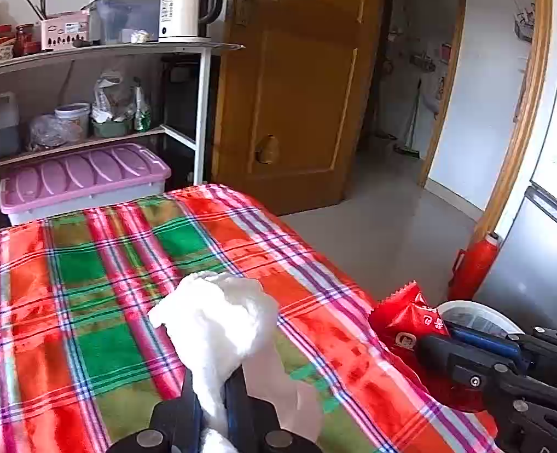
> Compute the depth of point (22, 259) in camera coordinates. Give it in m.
I'd estimate 0.255 metres.
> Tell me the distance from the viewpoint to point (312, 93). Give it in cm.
Maybe 132.0 centimetres.
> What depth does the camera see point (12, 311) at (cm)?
Estimated at 20.6 centimetres.
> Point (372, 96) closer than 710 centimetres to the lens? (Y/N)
Y
